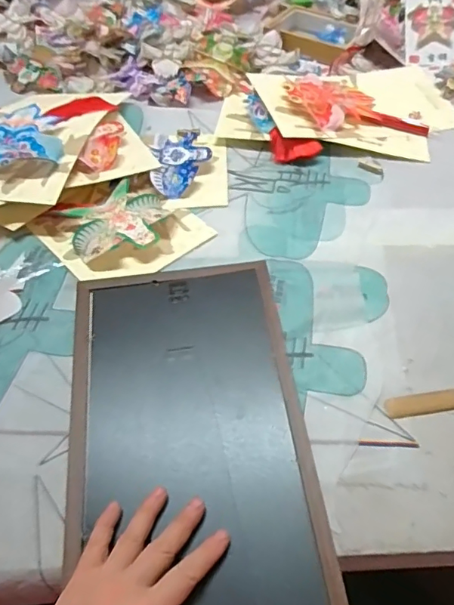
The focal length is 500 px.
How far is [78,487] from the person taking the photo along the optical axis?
39.9cm

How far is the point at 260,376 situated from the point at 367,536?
162mm

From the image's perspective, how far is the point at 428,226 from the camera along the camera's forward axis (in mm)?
647

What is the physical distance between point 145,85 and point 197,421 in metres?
0.648

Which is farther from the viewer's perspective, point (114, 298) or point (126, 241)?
point (126, 241)

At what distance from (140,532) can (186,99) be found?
2.286ft

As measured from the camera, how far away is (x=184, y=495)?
39.1cm

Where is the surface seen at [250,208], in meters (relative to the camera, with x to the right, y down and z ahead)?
(0.032, -0.126, 0.665)

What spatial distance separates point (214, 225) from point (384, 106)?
0.385 meters

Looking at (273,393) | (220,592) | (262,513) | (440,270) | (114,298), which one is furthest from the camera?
(440,270)

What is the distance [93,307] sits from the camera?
20.03 inches

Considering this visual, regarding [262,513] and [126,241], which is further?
[126,241]

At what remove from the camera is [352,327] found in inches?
21.25

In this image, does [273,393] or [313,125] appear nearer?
[273,393]

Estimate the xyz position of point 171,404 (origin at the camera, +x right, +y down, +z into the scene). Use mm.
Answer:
(-49, 90, 434)

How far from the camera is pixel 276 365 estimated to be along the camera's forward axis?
1.500ft

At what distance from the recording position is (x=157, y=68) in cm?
87.0

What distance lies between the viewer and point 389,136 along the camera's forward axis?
75.6 cm

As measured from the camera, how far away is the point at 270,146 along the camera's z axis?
74.8 centimetres

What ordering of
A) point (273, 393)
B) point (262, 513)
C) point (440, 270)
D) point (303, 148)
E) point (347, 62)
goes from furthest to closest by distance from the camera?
point (347, 62) > point (303, 148) > point (440, 270) > point (273, 393) > point (262, 513)

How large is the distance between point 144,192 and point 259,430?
1.312ft

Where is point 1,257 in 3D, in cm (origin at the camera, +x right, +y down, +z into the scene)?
(-27.3, -5.5, 61.5)

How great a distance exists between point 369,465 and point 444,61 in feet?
2.634
